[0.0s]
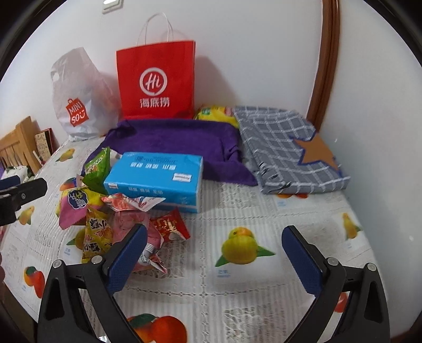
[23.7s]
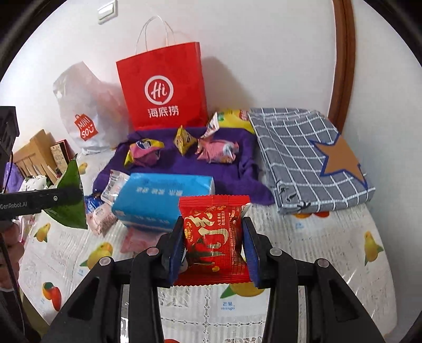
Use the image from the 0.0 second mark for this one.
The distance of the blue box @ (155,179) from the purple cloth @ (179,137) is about 234mm.
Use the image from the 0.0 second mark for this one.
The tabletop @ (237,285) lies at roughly 174mm from the camera.
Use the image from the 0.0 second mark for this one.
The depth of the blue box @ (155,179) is 225mm.
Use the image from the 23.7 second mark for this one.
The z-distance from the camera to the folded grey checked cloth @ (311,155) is 334mm.
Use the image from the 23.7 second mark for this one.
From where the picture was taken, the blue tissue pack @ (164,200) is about 220mm away.
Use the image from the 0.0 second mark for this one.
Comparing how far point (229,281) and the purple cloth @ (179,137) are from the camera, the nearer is point (229,281).
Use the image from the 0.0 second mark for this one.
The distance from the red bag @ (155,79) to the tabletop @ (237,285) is 491mm.
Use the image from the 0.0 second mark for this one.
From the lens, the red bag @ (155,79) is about 366mm away.
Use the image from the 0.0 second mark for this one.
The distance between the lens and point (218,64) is 446mm.
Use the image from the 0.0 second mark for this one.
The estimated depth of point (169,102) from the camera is 415mm.
